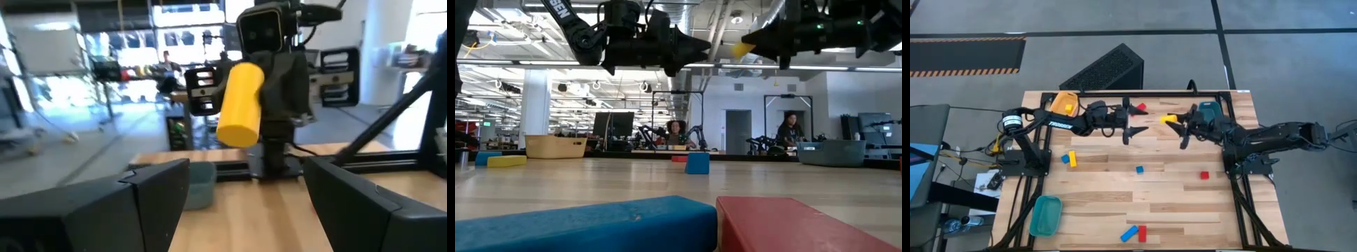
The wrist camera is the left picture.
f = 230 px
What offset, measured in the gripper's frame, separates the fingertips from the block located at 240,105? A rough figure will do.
Left: 0 cm / up: 2 cm / forward: 6 cm
